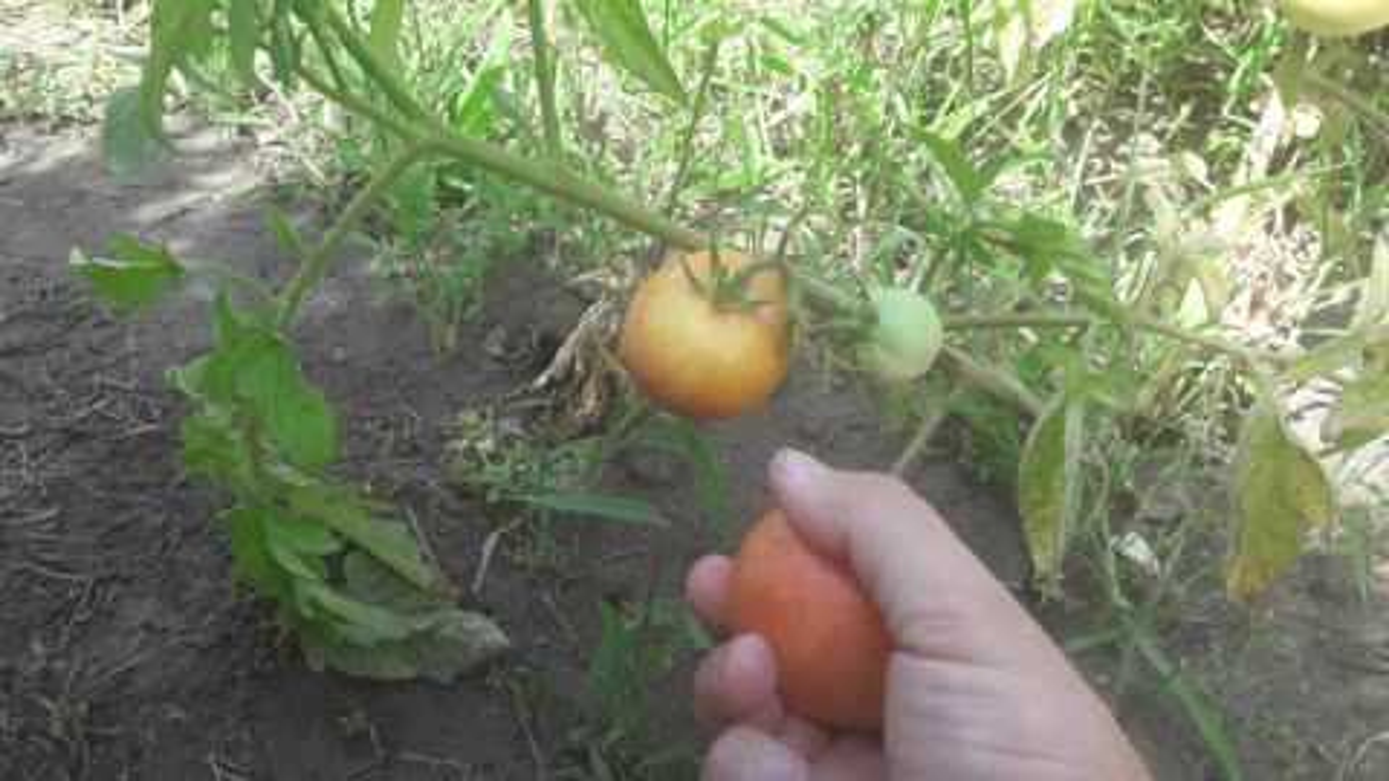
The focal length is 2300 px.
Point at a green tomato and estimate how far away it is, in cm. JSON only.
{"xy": [901, 336], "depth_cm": 54.2}
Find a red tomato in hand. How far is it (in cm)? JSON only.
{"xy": [811, 626], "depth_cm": 54.2}
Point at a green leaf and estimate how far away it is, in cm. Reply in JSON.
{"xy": [412, 649], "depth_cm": 63.9}
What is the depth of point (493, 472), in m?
0.69
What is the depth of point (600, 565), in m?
0.68
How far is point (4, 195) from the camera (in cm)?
80.3
